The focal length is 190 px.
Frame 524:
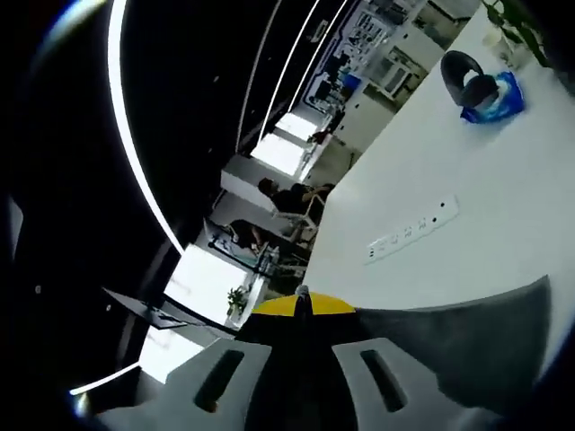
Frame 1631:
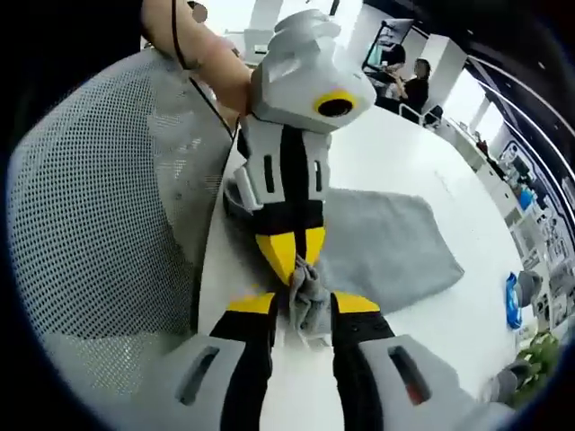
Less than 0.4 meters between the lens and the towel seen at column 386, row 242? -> yes
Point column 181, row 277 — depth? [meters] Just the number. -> 0.15
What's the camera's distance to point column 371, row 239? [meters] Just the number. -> 0.24
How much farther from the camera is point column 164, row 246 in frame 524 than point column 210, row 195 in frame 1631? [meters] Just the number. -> 3.16
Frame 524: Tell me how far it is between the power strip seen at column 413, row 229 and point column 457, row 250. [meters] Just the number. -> 0.13
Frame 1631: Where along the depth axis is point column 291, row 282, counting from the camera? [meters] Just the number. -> 0.14
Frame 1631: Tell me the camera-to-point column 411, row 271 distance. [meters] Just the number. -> 0.22
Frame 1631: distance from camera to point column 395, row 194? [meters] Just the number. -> 0.32
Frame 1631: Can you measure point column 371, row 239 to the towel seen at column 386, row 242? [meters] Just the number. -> 0.03
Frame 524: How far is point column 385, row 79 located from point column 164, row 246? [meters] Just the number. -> 4.97
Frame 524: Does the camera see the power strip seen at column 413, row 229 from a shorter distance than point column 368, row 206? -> yes
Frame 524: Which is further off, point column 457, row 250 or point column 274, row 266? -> point column 274, row 266
